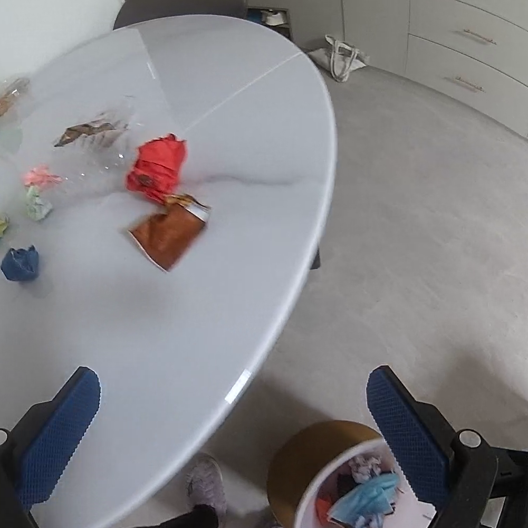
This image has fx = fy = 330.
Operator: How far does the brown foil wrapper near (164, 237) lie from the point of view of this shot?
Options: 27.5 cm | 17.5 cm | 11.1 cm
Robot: 27.5 cm
